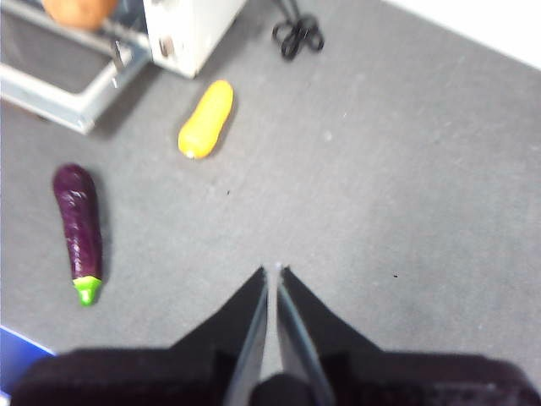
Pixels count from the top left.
### Work out whether the eggplant at pixel (79, 230) or the point at (76, 150) is the more distant one.
point at (76, 150)

### How far back from the lens is the oven at pixel (190, 30), in inches?
18.7

### Which is nearest the camera out of the point at (91, 233) and the point at (302, 232)?
point at (91, 233)

### Estimate the distance from the camera to the point at (346, 76). Use inches.
25.3

### Camera distance of the point at (60, 115), in inches?
18.3

